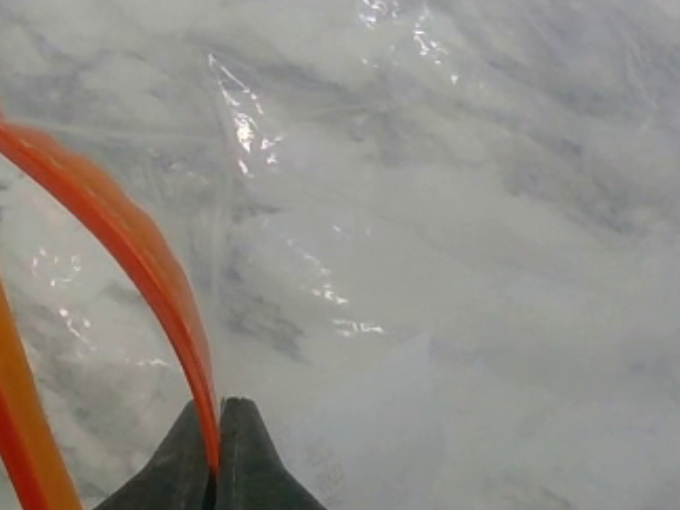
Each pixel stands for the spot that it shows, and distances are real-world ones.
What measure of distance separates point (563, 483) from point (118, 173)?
0.629 ft

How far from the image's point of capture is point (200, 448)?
0.375ft

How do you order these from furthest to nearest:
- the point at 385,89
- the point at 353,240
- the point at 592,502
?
the point at 385,89, the point at 353,240, the point at 592,502

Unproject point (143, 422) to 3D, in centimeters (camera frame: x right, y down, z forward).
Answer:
(-6.7, 5.7, 27.3)

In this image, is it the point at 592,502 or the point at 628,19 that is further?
the point at 628,19

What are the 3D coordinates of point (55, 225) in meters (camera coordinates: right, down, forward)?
(-0.105, -0.011, 0.296)

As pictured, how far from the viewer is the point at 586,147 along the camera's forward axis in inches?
12.66

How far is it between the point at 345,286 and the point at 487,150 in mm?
77

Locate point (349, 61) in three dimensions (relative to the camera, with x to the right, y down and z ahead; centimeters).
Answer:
(0.3, -7.5, 32.8)

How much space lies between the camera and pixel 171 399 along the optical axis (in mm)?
277

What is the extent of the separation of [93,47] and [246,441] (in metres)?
0.249

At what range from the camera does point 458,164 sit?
315mm

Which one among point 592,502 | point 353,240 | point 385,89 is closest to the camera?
point 592,502

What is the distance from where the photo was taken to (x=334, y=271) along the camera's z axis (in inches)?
11.70

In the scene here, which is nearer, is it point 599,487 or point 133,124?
point 599,487

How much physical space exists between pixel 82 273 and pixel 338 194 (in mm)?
98

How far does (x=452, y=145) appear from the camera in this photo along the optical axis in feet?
1.044

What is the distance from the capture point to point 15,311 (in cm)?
28.4

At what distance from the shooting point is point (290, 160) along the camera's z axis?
312 mm

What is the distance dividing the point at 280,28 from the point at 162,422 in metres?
0.161

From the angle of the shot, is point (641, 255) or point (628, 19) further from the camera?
point (628, 19)

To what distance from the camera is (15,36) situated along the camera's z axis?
323 mm

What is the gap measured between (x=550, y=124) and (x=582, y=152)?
1.6cm
